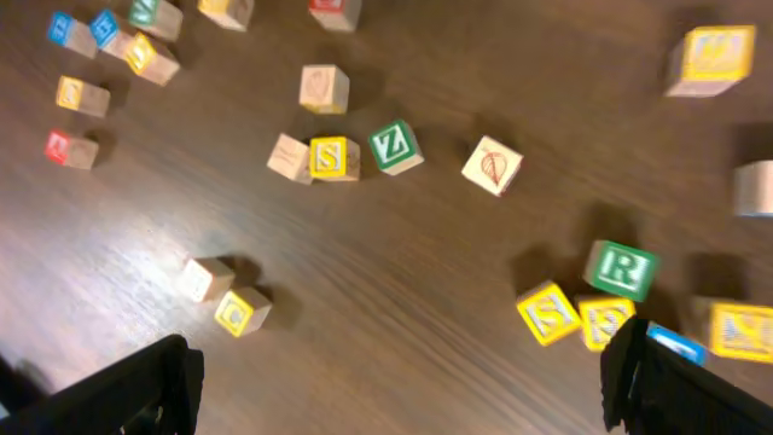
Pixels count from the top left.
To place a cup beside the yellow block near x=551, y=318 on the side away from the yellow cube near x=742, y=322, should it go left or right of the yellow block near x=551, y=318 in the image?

Left

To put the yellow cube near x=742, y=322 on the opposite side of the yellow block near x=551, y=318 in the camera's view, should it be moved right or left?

Left

